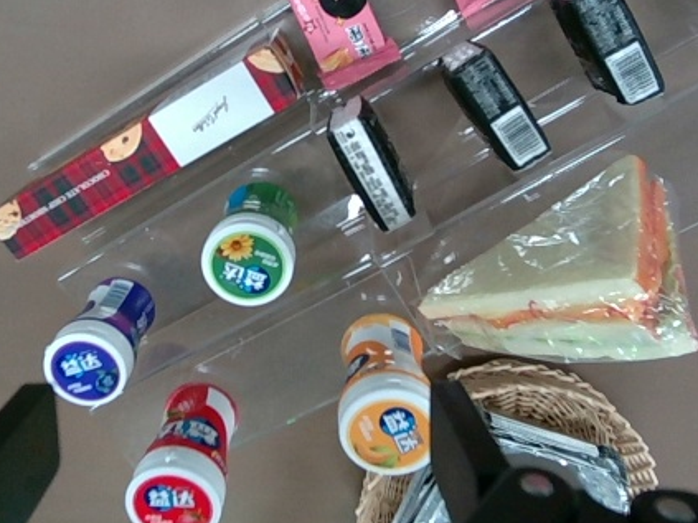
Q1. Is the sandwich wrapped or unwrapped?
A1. The sandwich is wrapped in clear plastic.

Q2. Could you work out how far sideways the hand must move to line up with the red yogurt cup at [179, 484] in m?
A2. Left 0.053 m.

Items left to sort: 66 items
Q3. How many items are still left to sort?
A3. 66 items

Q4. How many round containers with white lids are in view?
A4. There are four round containers with white lids.

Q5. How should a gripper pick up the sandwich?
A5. Grip it gently so that the soft bread isn't squashed.

